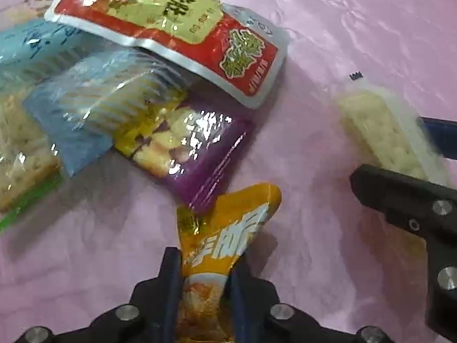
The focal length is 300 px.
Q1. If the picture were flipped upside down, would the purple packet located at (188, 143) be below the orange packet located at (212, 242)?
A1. yes

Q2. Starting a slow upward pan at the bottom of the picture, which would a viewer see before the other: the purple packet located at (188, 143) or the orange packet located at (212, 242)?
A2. the orange packet

